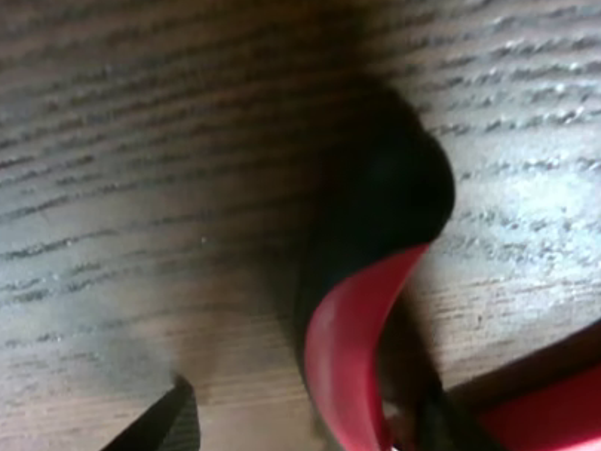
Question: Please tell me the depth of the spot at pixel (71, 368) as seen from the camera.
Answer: 9.0 centimeters

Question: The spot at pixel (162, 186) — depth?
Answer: 6.3 centimeters

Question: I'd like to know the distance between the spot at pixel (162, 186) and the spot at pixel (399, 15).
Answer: 3.6 centimeters

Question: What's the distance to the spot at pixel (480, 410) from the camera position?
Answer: 9.6 centimeters

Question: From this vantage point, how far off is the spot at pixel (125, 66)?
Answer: 5.3 centimeters

